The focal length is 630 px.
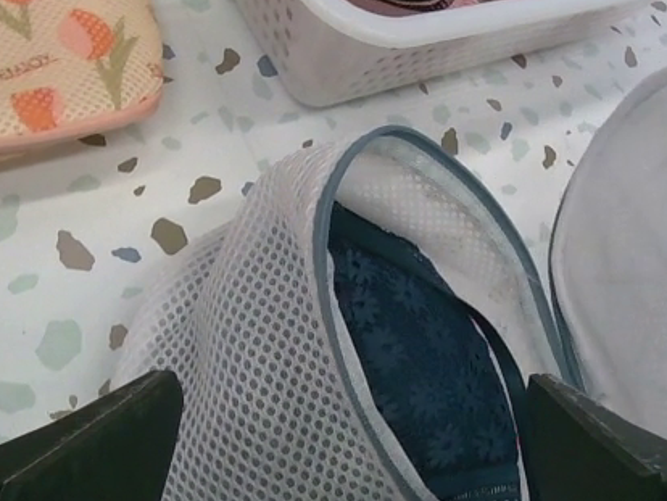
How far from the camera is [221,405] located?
0.649 feet

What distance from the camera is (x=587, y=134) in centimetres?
42.6

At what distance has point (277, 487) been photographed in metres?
0.19

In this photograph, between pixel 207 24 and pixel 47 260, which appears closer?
pixel 47 260

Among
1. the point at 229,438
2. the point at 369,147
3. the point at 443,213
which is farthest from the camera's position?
the point at 443,213

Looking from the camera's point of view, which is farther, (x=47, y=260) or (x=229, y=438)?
(x=47, y=260)

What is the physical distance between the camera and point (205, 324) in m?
0.21

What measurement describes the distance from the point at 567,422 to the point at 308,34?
0.22 metres

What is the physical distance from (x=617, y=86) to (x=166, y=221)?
1.147ft

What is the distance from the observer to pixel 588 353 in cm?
27.8

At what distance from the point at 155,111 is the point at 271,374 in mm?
182

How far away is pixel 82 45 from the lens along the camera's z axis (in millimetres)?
281

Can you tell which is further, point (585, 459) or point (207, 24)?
point (207, 24)

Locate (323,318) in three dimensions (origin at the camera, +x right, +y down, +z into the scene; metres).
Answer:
(-0.003, 0.019, 0.174)

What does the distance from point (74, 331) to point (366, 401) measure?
150 millimetres

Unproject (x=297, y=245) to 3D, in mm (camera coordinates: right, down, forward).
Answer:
(-10, -1, 185)

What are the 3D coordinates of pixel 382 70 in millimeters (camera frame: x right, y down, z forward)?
(25, -89, 315)

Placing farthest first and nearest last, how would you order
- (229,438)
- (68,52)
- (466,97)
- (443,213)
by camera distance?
(466,97), (68,52), (443,213), (229,438)

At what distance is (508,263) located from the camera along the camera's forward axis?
28.3 centimetres

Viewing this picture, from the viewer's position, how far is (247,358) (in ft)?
0.63

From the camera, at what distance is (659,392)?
250mm

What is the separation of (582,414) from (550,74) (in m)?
0.38

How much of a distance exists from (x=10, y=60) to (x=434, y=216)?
0.18 meters
